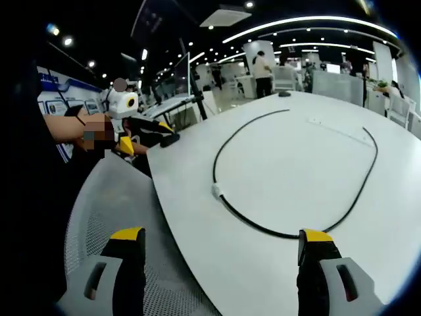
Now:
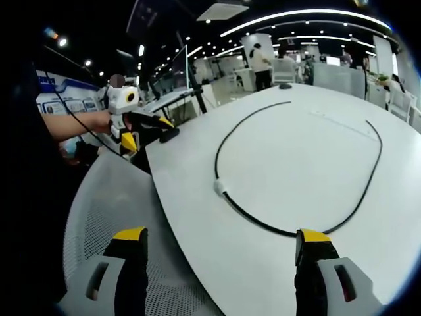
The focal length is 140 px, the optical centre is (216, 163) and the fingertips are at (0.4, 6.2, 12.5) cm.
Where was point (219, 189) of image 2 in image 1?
[216, 192]
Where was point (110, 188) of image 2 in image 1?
[111, 190]
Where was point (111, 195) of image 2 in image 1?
[112, 196]
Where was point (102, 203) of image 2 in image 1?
[104, 204]
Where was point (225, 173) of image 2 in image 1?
[223, 177]
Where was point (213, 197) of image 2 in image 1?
[210, 201]
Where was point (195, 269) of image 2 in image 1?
[193, 271]
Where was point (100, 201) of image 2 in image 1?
[102, 202]
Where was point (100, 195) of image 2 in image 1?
[101, 197]
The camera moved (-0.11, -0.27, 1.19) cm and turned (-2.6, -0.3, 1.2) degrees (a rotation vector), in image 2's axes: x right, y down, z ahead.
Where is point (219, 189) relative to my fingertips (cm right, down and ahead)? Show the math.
Same point in image 1: (216, 192)
Lens distortion: small
Without the rotation = (216, 192) rotated by (2.6, 0.3, -1.2) degrees = (217, 185)
Disparity in y = 185 - 189 = -4 px, too small to triangulate
Depth by eye ~ 27.9 cm
Right of the camera = (x - centre x) * depth / focal length = (219 - 216) * 27.9 / 140 = 0.6 cm
Down from the camera = (y - centre y) * depth / focal length = (189 - 163) * 27.9 / 140 = 5.2 cm
From the fingertips = (right, down, depth) - fingertips = (0.6, 5.2, 27.9) - (0.4, 6.2, 12.5) = (0.2, -1.0, 15.4) cm
Between the fingers? no
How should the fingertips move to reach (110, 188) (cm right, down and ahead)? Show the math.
Same point in image 1: (111, 190)
Lens distortion: too large to triangulate
Depth by eye ~ 23.4 cm
Right of the camera ~ -23.1 cm
Down from the camera ~ 5.4 cm
From the fingertips = (right, down, depth) - fingertips = (-23.1, 5.4, 23.4) - (0.4, 6.2, 12.5) = (-23.5, -0.8, 10.9) cm
Between the fingers? no
